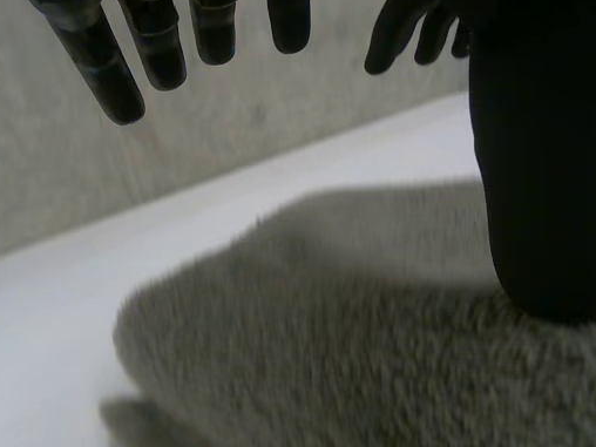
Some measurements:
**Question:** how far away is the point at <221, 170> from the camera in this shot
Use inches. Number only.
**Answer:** 27.7

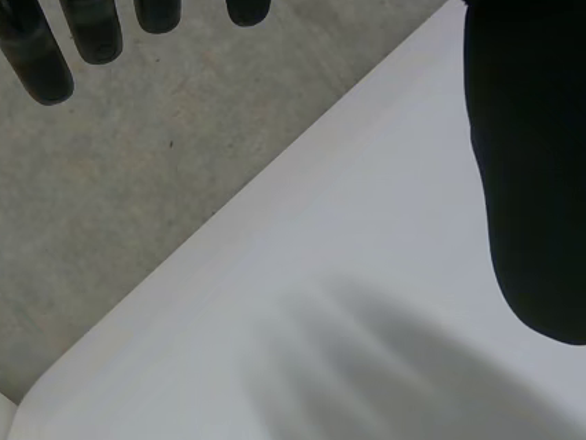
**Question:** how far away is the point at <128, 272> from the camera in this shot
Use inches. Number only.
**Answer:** 26.1

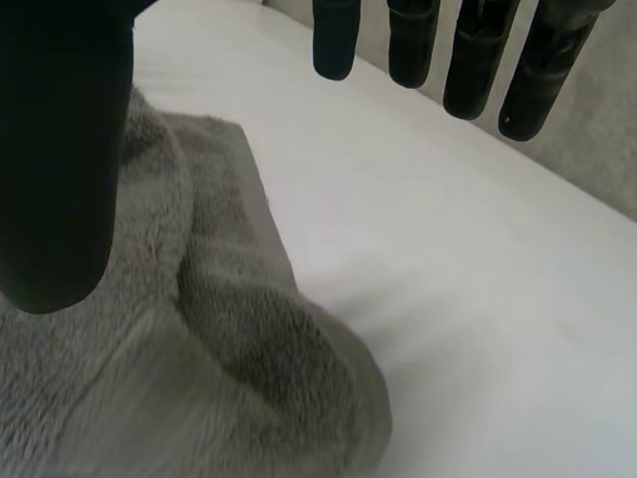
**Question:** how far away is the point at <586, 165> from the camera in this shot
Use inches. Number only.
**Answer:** 24.3

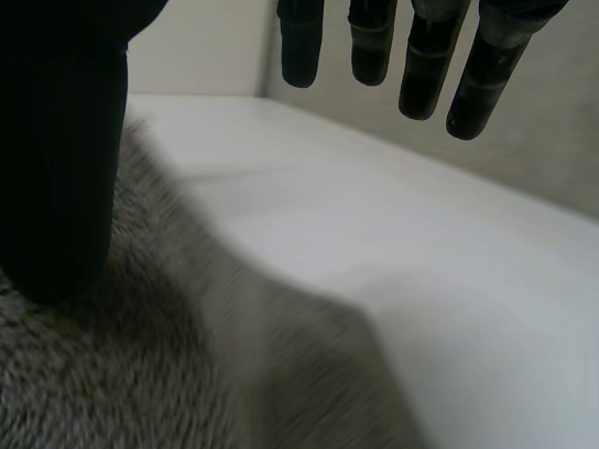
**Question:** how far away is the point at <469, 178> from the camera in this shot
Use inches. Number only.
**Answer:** 23.5

